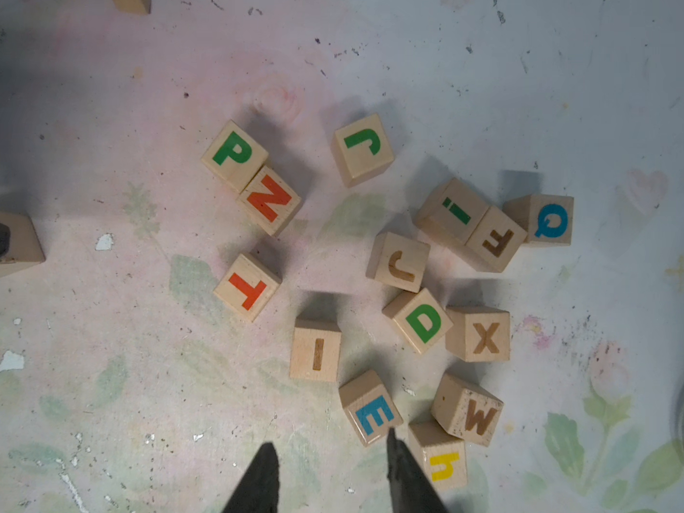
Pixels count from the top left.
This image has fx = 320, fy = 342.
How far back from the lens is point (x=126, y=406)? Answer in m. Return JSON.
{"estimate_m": 0.209}
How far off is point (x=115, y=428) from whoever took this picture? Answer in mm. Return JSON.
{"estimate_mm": 208}
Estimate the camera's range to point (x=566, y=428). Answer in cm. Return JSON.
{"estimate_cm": 25.2}
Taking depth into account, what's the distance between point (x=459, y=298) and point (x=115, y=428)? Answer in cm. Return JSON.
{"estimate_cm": 25.3}
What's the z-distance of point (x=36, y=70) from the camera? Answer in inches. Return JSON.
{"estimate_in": 8.0}
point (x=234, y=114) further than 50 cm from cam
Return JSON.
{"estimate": false}
